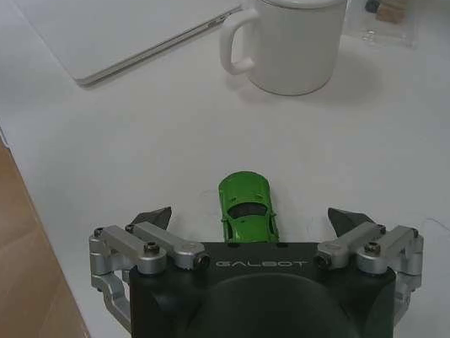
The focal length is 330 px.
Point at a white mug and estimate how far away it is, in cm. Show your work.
Position in the image: (290, 27)
Endpoints: (229, 18), (342, 30)
Apparent span = sqrt((342 - 229)^2 + (30 - 18)^2) = 114 px
Physical span ≈ 9.9 cm
Depth = focal length * physical span / apparent span = 330 * 9.9 / 114 = 28.7 cm
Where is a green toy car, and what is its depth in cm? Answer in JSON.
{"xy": [248, 206], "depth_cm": 22.8}
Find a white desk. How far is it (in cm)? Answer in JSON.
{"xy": [129, 145], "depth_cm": 28.6}
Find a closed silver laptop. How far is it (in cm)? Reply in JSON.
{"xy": [112, 2], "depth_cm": 40.6}
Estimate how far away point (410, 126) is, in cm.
29.3
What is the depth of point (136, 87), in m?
0.331
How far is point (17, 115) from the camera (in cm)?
30.9
